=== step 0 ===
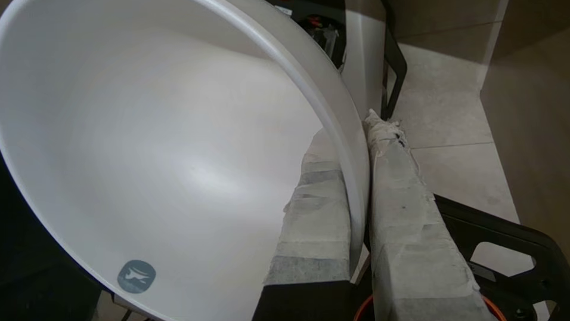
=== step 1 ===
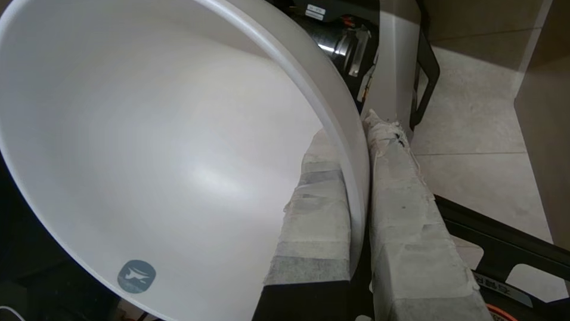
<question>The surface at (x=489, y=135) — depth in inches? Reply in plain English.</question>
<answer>Depth: 38.5 inches.</answer>
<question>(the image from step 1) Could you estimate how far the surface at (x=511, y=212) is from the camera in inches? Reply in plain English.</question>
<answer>About 43.7 inches from the camera.</answer>
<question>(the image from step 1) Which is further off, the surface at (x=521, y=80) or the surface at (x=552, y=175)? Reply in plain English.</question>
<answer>The surface at (x=521, y=80) lies farther out.</answer>
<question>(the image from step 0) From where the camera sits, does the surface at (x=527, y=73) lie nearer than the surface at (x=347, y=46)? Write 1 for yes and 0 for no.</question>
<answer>1</answer>
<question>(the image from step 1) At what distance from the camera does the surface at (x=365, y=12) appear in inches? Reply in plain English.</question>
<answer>29.0 inches from the camera.</answer>
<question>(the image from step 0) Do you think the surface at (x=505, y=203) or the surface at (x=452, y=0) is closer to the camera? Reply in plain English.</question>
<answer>The nearer one is the surface at (x=452, y=0).</answer>
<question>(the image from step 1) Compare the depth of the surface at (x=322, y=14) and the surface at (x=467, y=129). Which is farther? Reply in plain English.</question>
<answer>The surface at (x=467, y=129) lies farther out.</answer>
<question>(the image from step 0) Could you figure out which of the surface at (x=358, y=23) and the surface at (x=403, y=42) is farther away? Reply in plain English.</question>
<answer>The farther one is the surface at (x=403, y=42).</answer>
